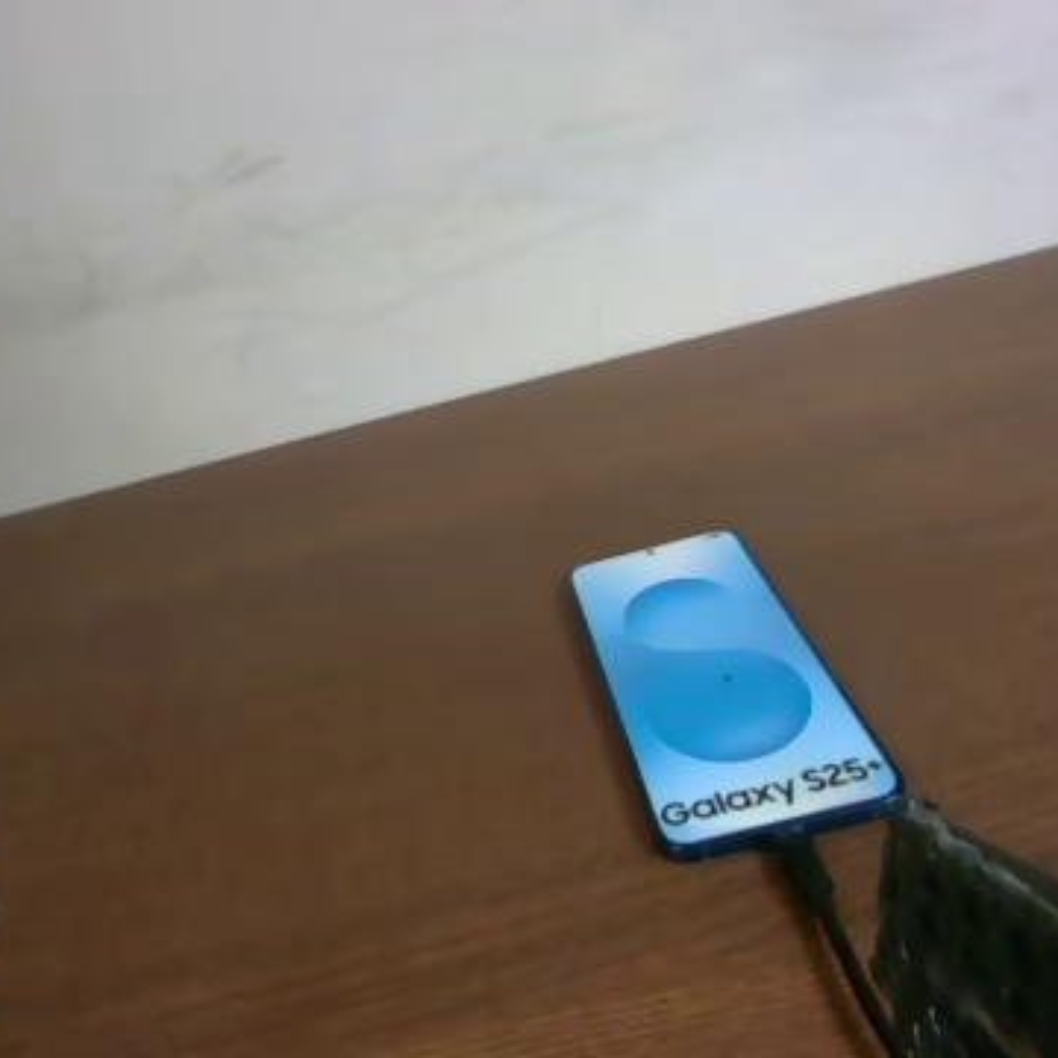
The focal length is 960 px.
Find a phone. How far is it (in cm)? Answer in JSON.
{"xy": [762, 762], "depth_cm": 30.3}
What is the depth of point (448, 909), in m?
0.295
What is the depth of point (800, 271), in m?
0.605
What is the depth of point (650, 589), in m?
0.392
